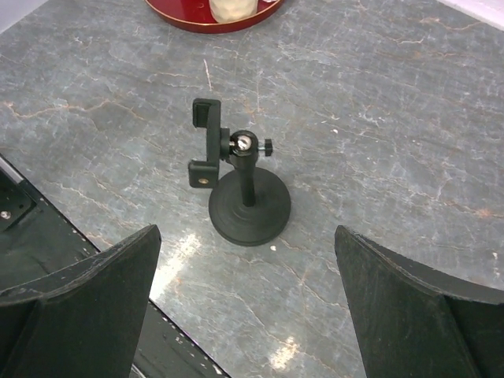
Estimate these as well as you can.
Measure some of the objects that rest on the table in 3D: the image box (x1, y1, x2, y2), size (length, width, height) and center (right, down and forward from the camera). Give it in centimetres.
- black phone holder stand: [188, 98, 291, 246]; [10.8, 10.0, 19.3]; [-0.4, -0.6, 33.8] cm

